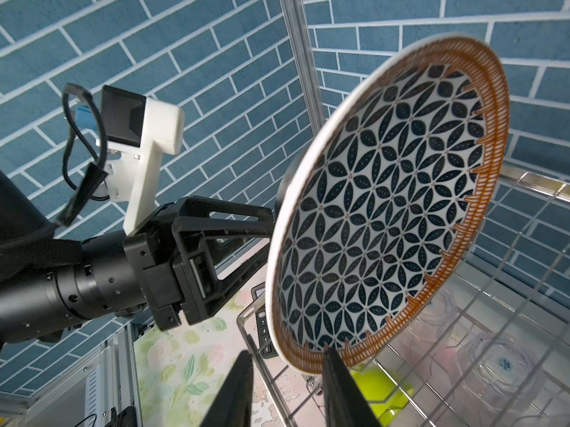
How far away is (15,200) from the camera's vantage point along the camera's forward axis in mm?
136

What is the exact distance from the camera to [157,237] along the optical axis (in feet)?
0.53

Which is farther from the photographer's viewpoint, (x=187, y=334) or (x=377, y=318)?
(x=187, y=334)

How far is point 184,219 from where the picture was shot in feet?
0.56

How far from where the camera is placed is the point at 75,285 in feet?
0.50

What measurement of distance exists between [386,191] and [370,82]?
0.317ft

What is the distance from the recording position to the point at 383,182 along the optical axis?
17.0 cm

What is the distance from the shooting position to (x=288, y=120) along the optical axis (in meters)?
0.65

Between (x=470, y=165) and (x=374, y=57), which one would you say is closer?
(x=470, y=165)

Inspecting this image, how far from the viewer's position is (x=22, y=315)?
0.15 metres

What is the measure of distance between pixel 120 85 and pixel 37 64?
0.10m

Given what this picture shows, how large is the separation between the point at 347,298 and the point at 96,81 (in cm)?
50.9

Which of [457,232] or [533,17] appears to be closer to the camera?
[457,232]

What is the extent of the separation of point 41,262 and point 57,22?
41.3 centimetres

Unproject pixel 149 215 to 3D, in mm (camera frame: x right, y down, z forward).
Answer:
(-98, 2, 174)

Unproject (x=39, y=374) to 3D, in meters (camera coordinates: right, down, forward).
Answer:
(-0.615, 0.377, 0.582)

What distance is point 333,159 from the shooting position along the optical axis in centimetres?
13.6

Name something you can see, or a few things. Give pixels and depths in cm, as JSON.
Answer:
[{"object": "black-and-white star-patterned plate", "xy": [379, 221], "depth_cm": 18.7}]
